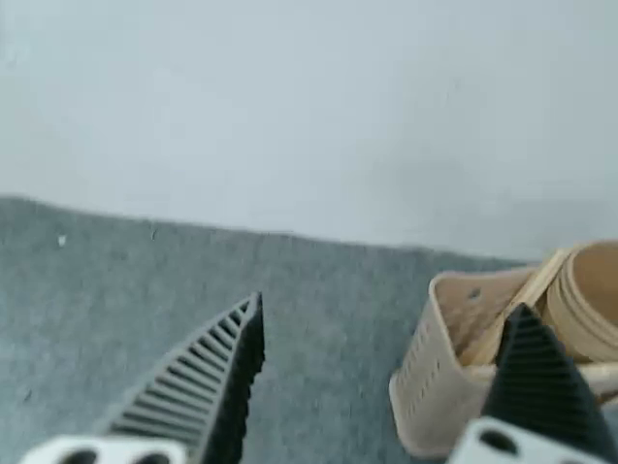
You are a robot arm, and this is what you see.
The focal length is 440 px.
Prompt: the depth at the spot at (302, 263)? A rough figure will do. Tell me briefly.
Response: Close to 44 cm.

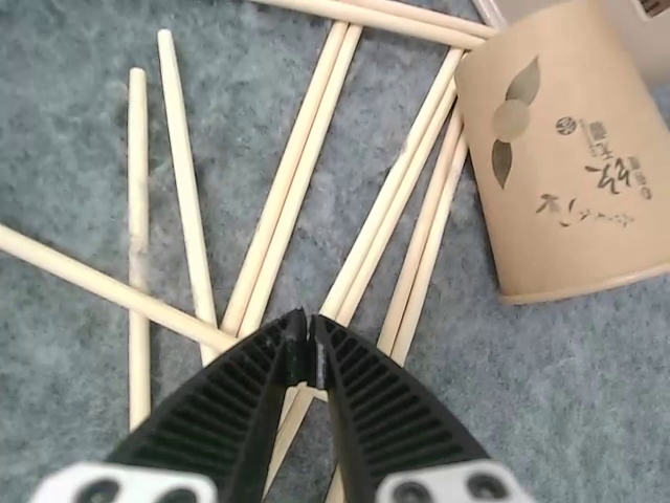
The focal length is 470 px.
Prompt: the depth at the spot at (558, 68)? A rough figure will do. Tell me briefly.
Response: Close to 15 cm.

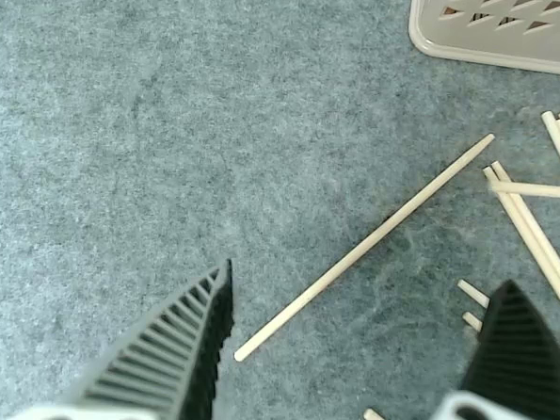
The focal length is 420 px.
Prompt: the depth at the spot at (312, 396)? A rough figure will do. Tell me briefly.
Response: Close to 21 cm.

